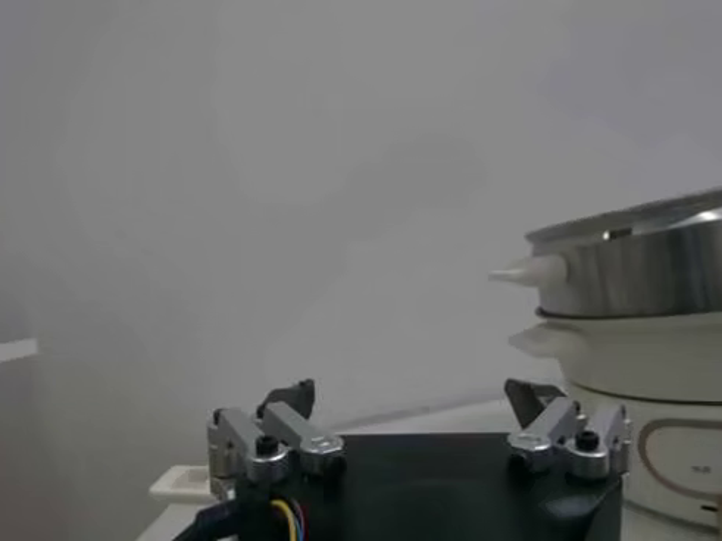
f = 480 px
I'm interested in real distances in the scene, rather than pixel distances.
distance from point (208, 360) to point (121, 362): 12.9 cm
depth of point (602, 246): 32.6 cm
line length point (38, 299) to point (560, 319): 72.8 cm
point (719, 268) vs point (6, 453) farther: point (6, 453)
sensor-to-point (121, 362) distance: 73.2 cm
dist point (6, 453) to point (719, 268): 91.4 cm
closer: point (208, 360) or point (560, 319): point (560, 319)
